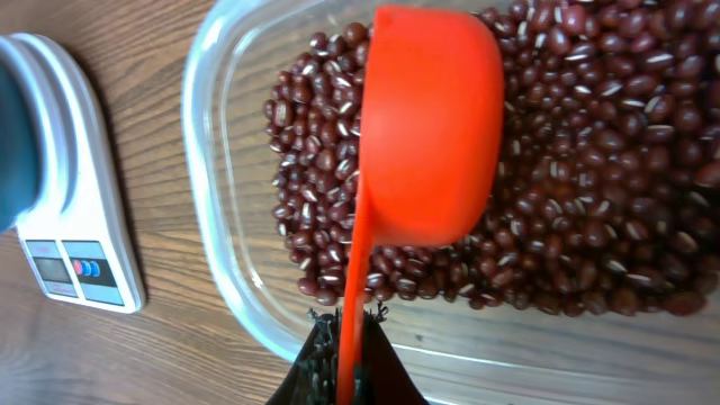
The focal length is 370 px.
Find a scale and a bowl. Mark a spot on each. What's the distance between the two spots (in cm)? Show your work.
Scale: pixel (75, 243), depth ≈ 28.5 cm
Bowl: pixel (501, 354), depth ≈ 15.6 cm
Difference in the image plane ≈ 28.6 cm
Depth difference = 28.5 − 15.6 = 12.9 cm
Total distance = √(difference in the image plane² + depth difference²) = √(28.6² + 12.9²) = 31.4 cm
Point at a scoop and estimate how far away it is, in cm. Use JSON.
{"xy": [431, 119], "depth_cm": 8.7}
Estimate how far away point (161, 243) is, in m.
0.27
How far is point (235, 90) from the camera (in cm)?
20.5
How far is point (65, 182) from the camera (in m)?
0.26
